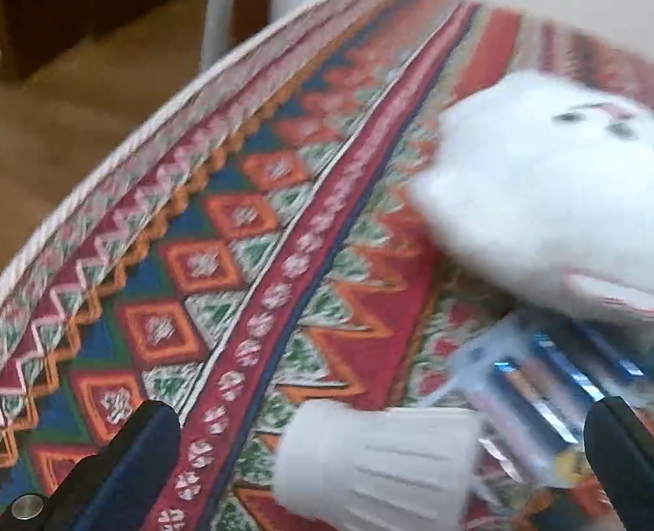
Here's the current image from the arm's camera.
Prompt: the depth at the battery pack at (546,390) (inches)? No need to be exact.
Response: Roughly 8in.

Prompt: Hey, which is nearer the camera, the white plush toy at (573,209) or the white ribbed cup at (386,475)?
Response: The white ribbed cup.

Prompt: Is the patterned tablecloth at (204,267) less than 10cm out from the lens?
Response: No.

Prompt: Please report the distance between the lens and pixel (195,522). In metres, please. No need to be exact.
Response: Roughly 0.17m.

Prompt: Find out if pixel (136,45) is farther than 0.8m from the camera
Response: Yes.

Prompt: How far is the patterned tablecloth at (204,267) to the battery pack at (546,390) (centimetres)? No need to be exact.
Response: Roughly 18cm.

